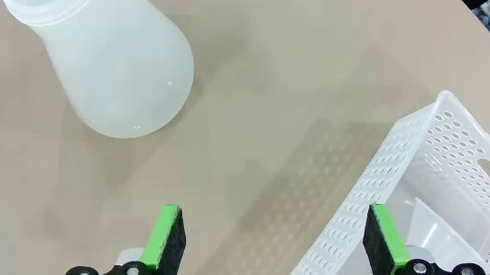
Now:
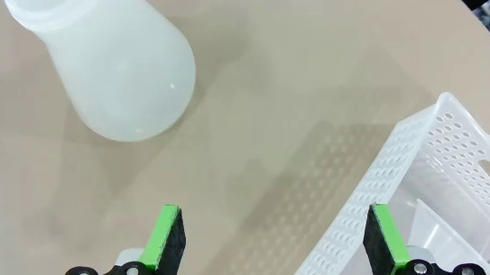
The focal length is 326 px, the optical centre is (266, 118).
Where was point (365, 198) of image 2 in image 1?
[363, 197]
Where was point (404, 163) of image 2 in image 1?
[402, 161]
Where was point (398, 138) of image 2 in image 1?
[396, 136]
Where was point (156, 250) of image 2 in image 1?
on the gripper
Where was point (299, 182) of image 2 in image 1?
[297, 180]
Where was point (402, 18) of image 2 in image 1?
[401, 17]
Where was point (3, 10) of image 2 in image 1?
[1, 7]
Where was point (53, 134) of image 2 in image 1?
[51, 131]
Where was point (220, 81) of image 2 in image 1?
[218, 79]
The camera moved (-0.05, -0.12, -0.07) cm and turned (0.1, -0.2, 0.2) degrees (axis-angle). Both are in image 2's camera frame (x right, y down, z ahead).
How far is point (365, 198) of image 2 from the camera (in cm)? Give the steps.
Match in image 1: (363, 197)
Lens distortion: small
Corrected for the turn = (363, 197) rotated by (-0.1, 0.2, -0.2) degrees = (365, 197)
Shift in y = 197 - 198 = -1 px, too small to triangulate
Depth by eye ≈ 23.7 cm
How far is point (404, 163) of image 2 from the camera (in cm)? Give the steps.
Match in image 1: (402, 161)
Lens distortion: too large to triangulate
Depth by eye ≈ 20.7 cm
